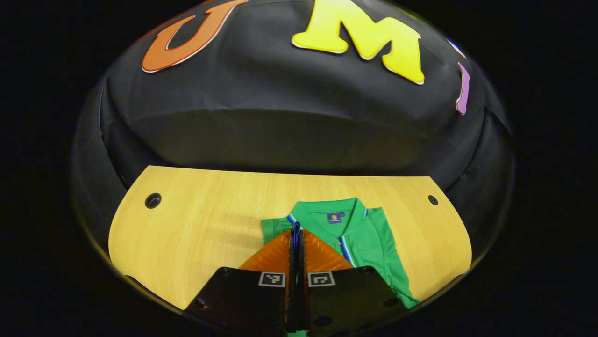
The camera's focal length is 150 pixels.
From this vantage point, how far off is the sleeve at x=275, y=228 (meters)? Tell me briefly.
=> 0.243 meters or so.
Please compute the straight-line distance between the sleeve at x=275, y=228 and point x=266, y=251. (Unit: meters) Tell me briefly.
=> roughly 0.151 meters
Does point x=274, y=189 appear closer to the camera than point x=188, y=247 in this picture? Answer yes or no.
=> no
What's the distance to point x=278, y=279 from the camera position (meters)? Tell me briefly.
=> Looks like 0.060 meters.
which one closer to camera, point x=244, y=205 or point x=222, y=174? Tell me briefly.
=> Point x=244, y=205, by the look of it.
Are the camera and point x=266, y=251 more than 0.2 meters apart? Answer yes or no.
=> no
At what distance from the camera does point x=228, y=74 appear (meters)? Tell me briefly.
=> 0.198 meters, roughly.
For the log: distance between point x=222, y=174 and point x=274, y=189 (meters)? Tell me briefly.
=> Approximately 0.141 meters.
